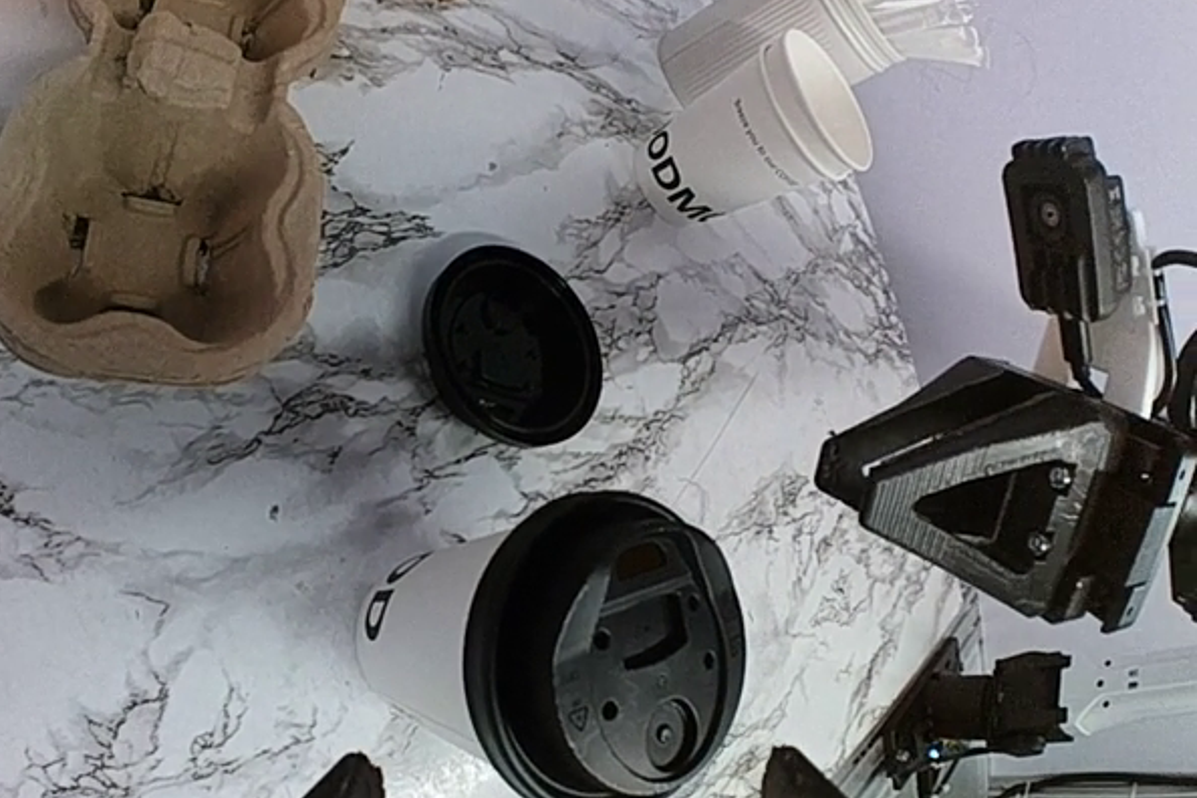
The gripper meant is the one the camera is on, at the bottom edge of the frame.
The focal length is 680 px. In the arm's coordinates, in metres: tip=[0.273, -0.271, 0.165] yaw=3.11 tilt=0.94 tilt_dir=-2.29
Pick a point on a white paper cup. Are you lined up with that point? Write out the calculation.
White paper cup: at (778, 127)
Where the gripper would land if lowered straight down: (270, 674)
Gap right in the image ~ 0.191 m
Gap up in the image ~ 0.255 m
Image right, in the arm's axes = (cos(yaw), sin(yaw)) = (cos(3.11), sin(3.11)) = (-1.000, 0.032)
Image up, in the arm's axes = (-sin(yaw), cos(yaw)) = (-0.032, -1.000)
Move = gap right * image right + gap up * image up = 0.191 * (-1.000, 0.032) + 0.255 * (-0.032, -1.000) = (-0.199, -0.249) m
New position = tip + move = (0.273, -0.271) + (-0.199, -0.249) = (0.074, -0.520) m
Length of the move = sqrt((-0.199)**2 + (-0.249)**2) = 0.319 m
Lined up (within 0.02 m)? 0.319 >= 0.02, so no
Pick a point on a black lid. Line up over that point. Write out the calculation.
Black lid: at (514, 353)
Where the gripper would land if lowered straight down: (270, 674)
Gap right in the image ~ 0.101 m
Gap up in the image ~ 0.136 m
Image right, in the arm's axes = (cos(yaw), sin(yaw)) = (cos(3.11), sin(3.11)) = (-1.000, 0.032)
Image up, in the arm's axes = (-sin(yaw), cos(yaw)) = (-0.032, -1.000)
Move = gap right * image right + gap up * image up = 0.101 * (-1.000, 0.032) + 0.136 * (-0.032, -1.000) = (-0.105, -0.133) m
New position = tip + move = (0.273, -0.271) + (-0.105, -0.133) = (0.168, -0.404) m
Length of the move = sqrt((-0.105)**2 + (-0.133)**2) = 0.169 m
Lined up before moving (within 0.02 m)? 0.169 >= 0.02, so no
